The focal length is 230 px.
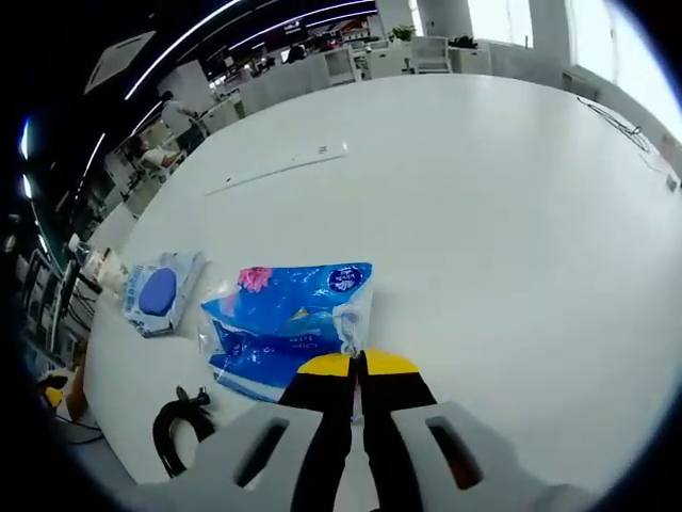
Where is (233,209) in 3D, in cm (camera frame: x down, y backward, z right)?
(-6.0, -30.3, -17.9)

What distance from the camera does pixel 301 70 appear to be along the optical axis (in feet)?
2.481

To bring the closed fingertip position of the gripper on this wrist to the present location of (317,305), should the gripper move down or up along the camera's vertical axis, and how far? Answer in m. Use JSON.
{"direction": "up", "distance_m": 0.023}

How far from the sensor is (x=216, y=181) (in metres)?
0.398

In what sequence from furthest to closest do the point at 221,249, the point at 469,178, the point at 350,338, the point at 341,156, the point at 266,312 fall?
the point at 341,156
the point at 221,249
the point at 469,178
the point at 266,312
the point at 350,338

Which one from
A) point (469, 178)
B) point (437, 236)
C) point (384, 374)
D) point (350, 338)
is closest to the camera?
point (384, 374)

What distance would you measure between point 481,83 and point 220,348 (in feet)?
2.817

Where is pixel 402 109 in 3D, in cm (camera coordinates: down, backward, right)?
(-29.0, -39.3, 10.3)

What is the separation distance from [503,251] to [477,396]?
0.395 feet

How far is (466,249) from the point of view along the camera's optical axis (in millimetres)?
175

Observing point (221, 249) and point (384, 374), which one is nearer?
point (384, 374)

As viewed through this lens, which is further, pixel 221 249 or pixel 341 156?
pixel 341 156

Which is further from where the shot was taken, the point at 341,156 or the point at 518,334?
the point at 341,156

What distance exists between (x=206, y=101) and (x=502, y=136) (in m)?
4.759

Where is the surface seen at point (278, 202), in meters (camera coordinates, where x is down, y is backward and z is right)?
(-0.062, -0.280, -0.097)

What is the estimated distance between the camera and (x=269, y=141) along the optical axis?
1.471ft

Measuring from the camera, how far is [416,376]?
8.0 cm

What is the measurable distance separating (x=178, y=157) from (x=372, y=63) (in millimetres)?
2632

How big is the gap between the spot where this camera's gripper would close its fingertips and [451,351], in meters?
0.058

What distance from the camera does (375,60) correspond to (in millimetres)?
2131

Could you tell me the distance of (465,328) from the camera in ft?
0.453

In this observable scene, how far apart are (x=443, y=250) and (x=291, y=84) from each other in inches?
40.62

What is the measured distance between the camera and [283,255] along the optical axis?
0.721 ft

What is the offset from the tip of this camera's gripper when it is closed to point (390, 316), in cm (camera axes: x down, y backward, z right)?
(-0.7, -3.1, 1.7)

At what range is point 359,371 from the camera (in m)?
0.101

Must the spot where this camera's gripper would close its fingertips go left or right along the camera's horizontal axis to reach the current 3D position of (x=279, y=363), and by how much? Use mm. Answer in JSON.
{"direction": "left", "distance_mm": 57}

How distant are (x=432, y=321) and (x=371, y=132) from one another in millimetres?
317
